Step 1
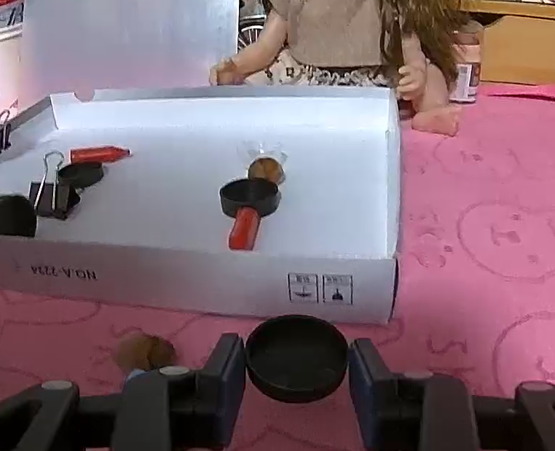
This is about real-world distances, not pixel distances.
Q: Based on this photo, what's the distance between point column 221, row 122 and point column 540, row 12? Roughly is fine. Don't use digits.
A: three hundred twenty-five millimetres
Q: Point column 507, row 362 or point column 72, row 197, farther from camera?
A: point column 72, row 197
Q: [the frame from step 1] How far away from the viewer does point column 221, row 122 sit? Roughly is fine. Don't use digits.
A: four hundred twenty-six millimetres
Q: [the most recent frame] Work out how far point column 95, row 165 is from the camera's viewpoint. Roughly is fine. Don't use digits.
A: three hundred sixty-five millimetres
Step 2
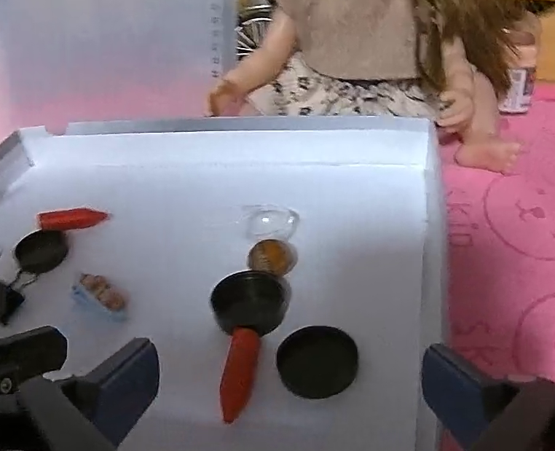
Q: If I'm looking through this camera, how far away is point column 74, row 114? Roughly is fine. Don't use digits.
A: four hundred twelve millimetres
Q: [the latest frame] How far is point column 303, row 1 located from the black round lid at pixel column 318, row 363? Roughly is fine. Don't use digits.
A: two hundred forty-seven millimetres
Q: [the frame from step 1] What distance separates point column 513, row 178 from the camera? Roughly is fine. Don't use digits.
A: three hundred thirty-nine millimetres
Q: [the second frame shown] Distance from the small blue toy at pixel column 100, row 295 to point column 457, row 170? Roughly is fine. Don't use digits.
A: two hundred nineteen millimetres
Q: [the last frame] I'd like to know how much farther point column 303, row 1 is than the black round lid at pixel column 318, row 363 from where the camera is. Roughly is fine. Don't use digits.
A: one hundred thirty-three millimetres
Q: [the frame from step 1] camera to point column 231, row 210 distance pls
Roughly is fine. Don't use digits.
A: three hundred eight millimetres
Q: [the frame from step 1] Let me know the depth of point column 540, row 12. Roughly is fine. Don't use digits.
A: four hundred fifty-three millimetres
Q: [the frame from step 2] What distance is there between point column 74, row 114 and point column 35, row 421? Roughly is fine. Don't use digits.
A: three hundred eighty-one millimetres
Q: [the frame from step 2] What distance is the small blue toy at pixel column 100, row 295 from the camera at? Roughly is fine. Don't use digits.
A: two hundred fifty-four millimetres
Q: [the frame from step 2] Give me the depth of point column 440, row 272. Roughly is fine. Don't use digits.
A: two hundred eleven millimetres
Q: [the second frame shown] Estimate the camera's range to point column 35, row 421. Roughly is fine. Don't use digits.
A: seventy-four millimetres
